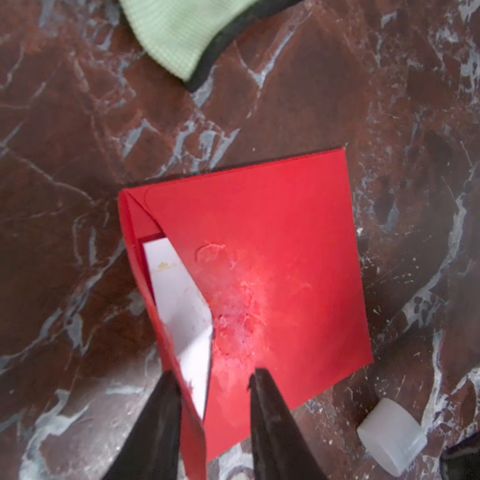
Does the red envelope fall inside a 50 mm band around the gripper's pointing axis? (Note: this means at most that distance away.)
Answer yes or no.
Yes.
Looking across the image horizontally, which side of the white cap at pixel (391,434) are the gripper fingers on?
left
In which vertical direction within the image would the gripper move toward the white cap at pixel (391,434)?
down
